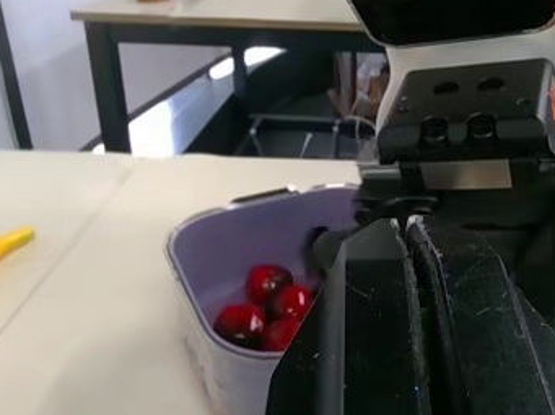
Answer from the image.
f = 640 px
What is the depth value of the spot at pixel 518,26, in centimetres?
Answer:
about 13 centimetres
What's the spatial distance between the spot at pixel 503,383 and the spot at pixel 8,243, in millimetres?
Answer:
about 507 millimetres
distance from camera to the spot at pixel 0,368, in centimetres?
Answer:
about 40 centimetres
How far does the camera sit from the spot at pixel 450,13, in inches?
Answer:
about 5 inches
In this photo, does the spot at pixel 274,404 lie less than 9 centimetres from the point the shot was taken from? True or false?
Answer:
true
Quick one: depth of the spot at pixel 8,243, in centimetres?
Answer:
about 51 centimetres
